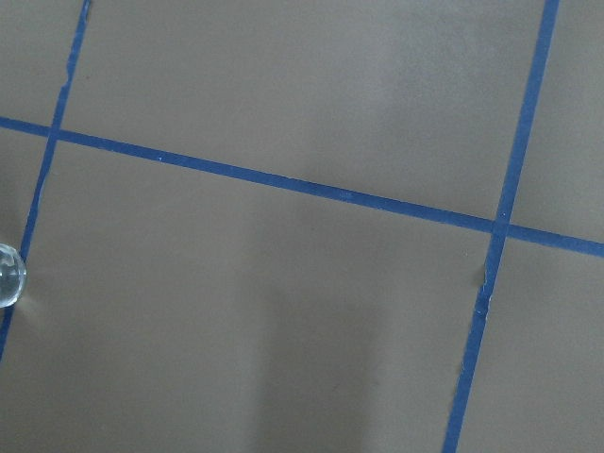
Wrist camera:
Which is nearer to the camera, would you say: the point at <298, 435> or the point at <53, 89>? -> The point at <298, 435>.
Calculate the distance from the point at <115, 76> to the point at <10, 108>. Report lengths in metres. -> 0.113 metres.
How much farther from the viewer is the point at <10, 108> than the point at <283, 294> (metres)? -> 0.059 metres.
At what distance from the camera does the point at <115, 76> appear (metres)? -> 0.400 metres.
